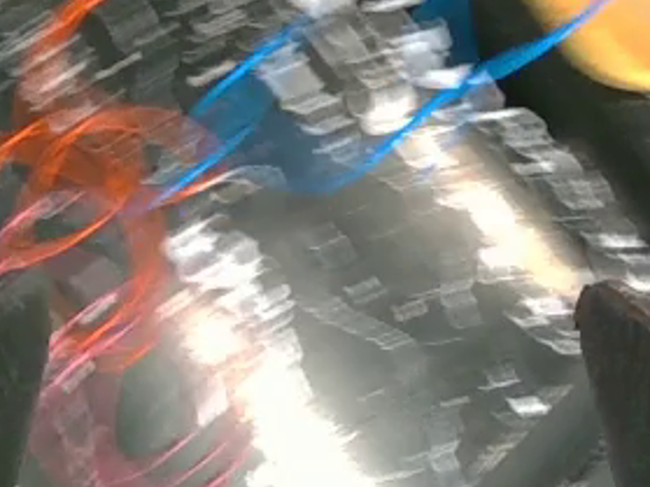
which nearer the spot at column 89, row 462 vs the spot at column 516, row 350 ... The spot at column 89, row 462.
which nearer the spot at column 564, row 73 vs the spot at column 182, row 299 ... The spot at column 182, row 299.
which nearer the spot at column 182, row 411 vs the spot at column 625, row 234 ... The spot at column 182, row 411.
